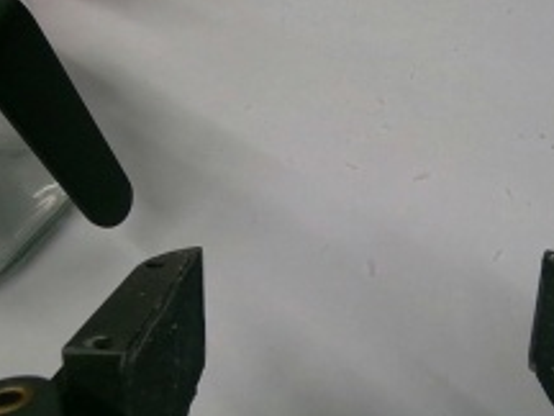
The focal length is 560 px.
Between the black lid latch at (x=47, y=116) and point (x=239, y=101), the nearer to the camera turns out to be the black lid latch at (x=47, y=116).
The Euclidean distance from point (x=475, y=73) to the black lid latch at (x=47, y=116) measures 14.3 cm.
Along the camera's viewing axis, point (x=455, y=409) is 11.6 cm out.
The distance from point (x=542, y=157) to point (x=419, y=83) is 5.4 cm.
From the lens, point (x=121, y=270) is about 16.1 cm away.
